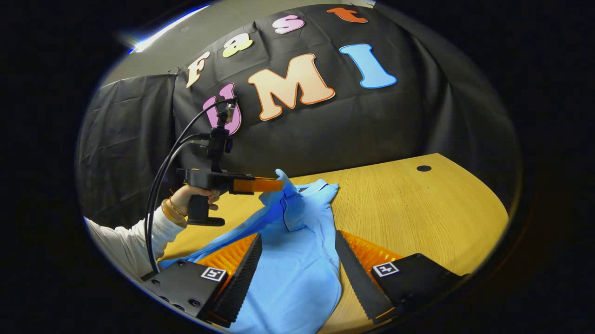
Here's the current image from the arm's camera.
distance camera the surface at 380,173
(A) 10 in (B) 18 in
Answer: (B)
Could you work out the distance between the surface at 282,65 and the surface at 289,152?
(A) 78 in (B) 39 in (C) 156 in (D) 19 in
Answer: (D)
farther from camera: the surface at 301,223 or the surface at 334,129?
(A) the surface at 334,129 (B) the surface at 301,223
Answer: (A)
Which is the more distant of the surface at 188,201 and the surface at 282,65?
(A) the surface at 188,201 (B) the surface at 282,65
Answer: (B)
